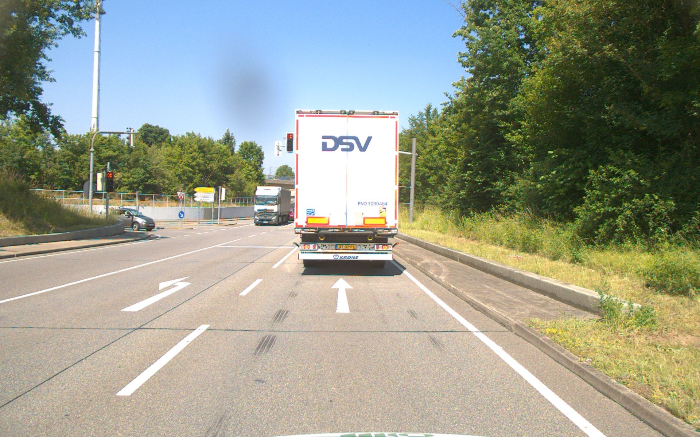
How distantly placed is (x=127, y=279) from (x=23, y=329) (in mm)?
5946

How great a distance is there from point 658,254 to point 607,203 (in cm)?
187

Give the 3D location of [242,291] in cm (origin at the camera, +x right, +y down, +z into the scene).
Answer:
(-228, 146, 1186)

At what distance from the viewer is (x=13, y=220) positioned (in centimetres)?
2524

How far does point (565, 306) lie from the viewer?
9392mm

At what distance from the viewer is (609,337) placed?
6.96 metres

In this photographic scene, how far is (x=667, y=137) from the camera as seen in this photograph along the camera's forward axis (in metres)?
13.2

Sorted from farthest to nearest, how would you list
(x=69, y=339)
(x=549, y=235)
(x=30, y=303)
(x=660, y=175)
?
(x=549, y=235), (x=660, y=175), (x=30, y=303), (x=69, y=339)

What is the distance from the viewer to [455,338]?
7.43m

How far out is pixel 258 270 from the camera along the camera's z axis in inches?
637

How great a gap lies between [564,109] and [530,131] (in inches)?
159

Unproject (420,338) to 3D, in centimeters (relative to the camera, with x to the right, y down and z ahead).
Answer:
(81, 147, 734)

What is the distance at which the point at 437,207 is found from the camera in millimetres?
41348

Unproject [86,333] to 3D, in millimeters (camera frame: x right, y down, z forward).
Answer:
(-3457, 1453, 7559)

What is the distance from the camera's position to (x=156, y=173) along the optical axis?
71.4 meters

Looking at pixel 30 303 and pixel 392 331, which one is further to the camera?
pixel 30 303

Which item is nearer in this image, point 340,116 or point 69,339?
point 69,339

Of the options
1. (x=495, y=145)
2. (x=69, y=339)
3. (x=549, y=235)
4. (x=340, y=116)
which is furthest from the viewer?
(x=495, y=145)

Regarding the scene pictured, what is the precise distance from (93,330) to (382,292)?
5.89 metres

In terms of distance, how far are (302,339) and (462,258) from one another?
11427 millimetres

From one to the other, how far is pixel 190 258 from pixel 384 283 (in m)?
8.96

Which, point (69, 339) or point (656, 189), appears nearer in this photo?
point (69, 339)

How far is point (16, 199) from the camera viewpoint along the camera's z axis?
27795 millimetres
